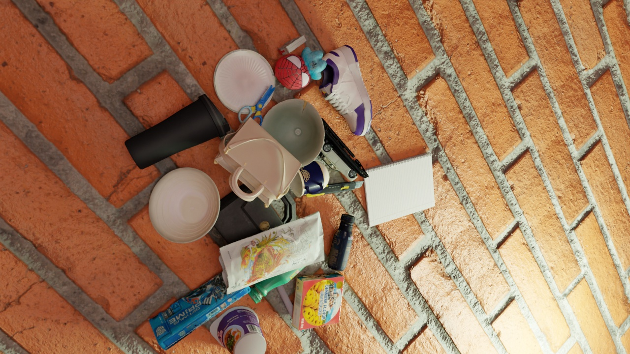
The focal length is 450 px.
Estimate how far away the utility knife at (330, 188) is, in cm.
126.8
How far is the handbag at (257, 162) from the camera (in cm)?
105.3
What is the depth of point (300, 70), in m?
1.104
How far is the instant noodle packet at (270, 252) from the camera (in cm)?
110.3
